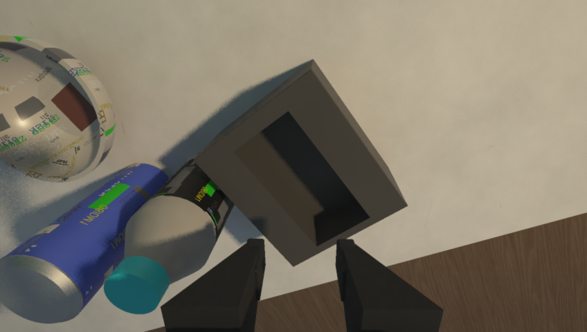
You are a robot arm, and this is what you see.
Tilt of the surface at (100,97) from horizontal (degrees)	82
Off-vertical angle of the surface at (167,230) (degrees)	29
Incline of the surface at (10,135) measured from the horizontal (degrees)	66
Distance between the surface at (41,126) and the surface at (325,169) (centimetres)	25.5
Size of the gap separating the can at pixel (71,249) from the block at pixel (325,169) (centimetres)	6.9
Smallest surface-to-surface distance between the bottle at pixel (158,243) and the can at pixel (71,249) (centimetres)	1.0
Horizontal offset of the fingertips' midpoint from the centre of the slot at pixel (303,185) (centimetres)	0.8
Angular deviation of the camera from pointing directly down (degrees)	25
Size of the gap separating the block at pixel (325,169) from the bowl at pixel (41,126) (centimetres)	7.6
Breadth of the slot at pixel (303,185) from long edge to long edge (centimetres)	4.7
